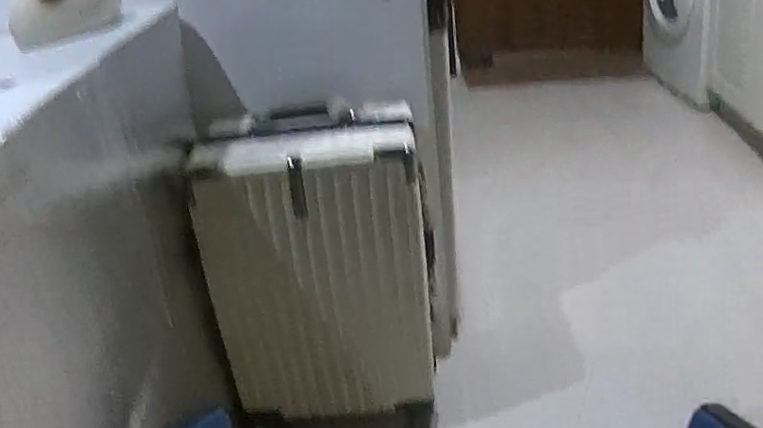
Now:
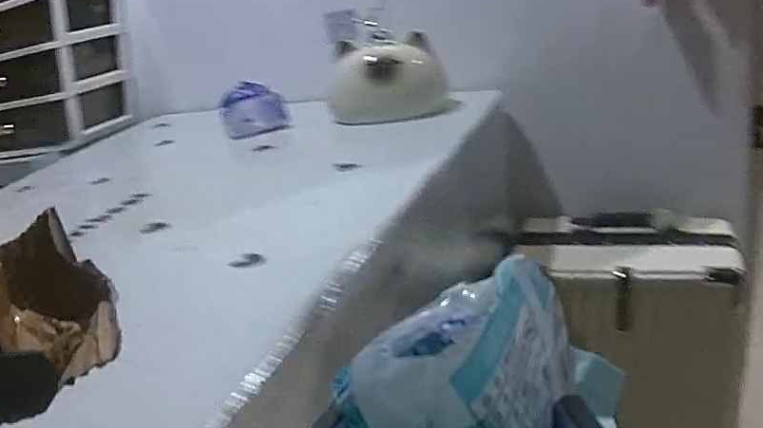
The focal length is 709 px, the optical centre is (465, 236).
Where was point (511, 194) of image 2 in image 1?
[192, 99]
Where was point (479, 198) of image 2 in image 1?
[147, 104]
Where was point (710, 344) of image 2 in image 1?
[390, 224]
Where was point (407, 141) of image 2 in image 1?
[69, 55]
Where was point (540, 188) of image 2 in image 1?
[223, 91]
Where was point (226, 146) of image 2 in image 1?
out of view
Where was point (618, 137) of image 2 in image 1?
[292, 32]
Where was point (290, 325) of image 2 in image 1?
out of view
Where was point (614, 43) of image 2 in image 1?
out of view
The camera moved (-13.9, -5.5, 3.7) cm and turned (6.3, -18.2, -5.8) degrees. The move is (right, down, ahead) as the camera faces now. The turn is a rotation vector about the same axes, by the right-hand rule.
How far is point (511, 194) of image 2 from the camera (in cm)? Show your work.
Same point in image 1: (192, 99)
Lens distortion: too large to triangulate
Estimated depth ≈ 116.5 cm
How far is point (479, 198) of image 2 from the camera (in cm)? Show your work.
Same point in image 1: (147, 104)
Lens distortion: too large to triangulate
Estimated depth ≈ 92.7 cm
